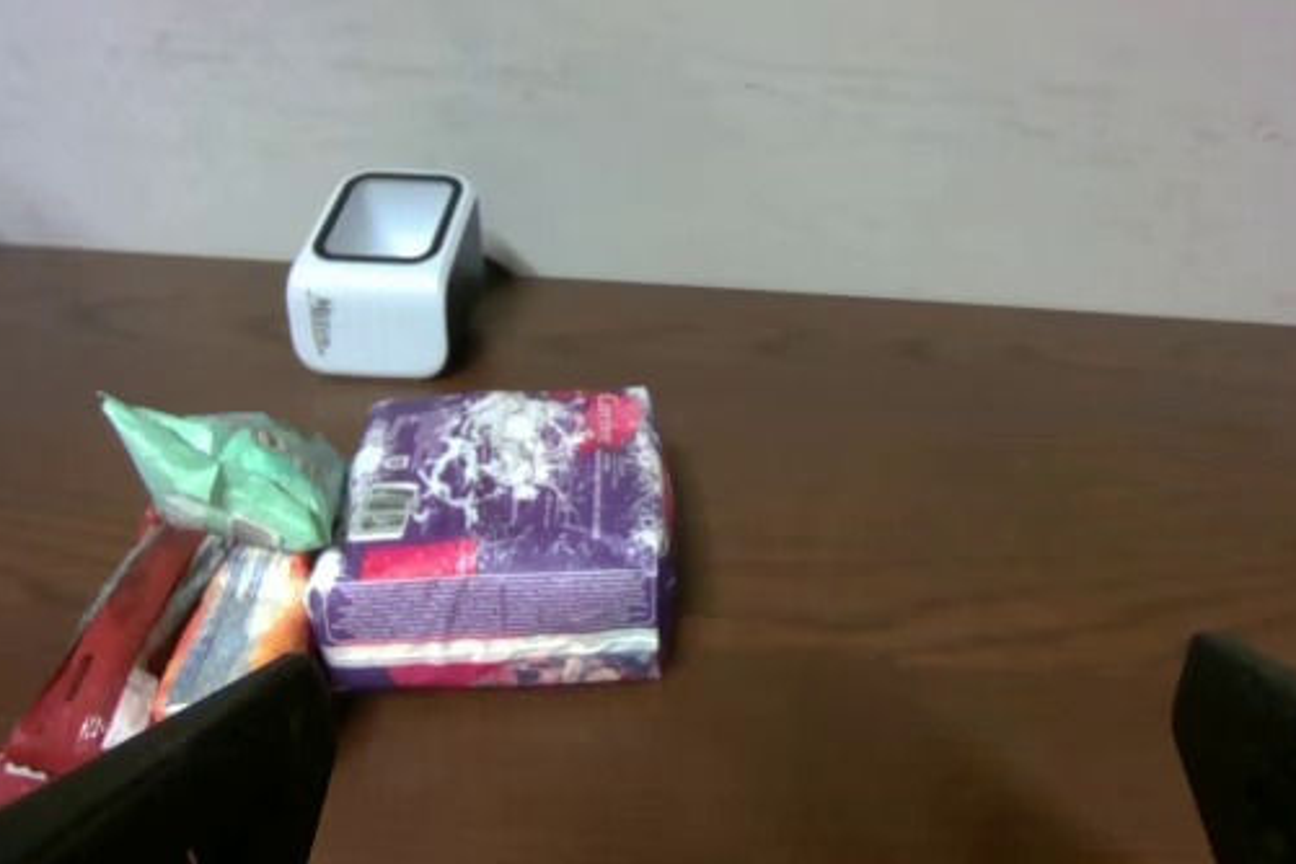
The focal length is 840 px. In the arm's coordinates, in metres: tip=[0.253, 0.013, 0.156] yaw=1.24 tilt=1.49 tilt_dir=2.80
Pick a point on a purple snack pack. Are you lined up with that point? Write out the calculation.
Purple snack pack: at (490, 585)
Going straight down, the gripper lands: below the picture
Offset right in the picture ≈ -0.076 m
Offset up in the picture ≈ 0.144 m
Picture right, in the arm's axes = (cos(yaw), sin(yaw)) = (cos(1.24), sin(1.24)) = (0.325, 0.946)
Picture up, in the arm's axes = (-sin(yaw), cos(yaw)) = (-0.946, 0.325)
Move = offset right · picture right + offset up · picture up = -0.076 · (0.325, 0.946) + 0.144 · (-0.946, 0.325) = (-0.161, -0.025) m
Target = tip + move = (0.253, 0.013) + (-0.161, -0.025) = (0.092, -0.012) m
Distance to move = √((-0.161)² + (-0.025)²) = 0.163 m
Lined up (within 0.02 m)? 0.163 ≥ 0.02, so no
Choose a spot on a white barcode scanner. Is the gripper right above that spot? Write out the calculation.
White barcode scanner: at (386, 270)
Going straight down, the gripper lands: below the picture
Offset right in the picture ≈ -0.189 m
Offset up in the picture ≈ 0.370 m
Picture right, in the arm's axes = (cos(yaw), sin(yaw)) = (cos(1.24), sin(1.24)) = (0.325, 0.946)
Picture up, in the arm's axes = (-sin(yaw), cos(yaw)) = (-0.946, 0.325)
Move = offset right · picture right + offset up · picture up = -0.189 · (0.325, 0.946) + 0.370 · (-0.946, 0.325) = (-0.411, -0.059) m
Target = tip + move = (0.253, 0.013) + (-0.411, -0.059) = (-0.158, -0.046) m
Distance to move = √((-0.411)² + (-0.059)²) = 0.415 m
Lined up (within 0.02 m)? 0.415 ≥ 0.02, so no
